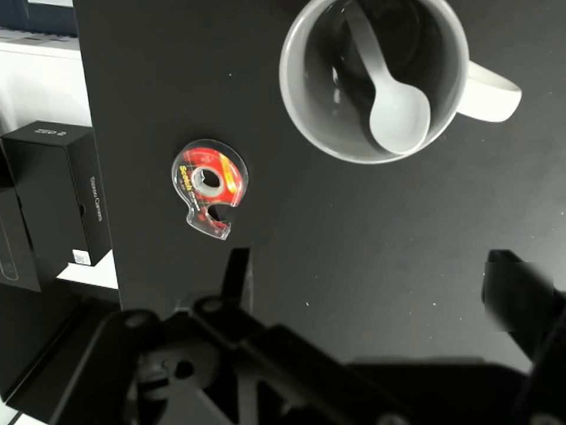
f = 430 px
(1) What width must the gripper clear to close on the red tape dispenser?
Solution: Around 6.4 cm across.
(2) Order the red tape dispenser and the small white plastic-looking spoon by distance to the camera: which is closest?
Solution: Pretty sure it's the small white plastic-looking spoon.
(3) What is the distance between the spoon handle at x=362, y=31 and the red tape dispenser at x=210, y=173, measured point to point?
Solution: It comes to 21.7 cm.
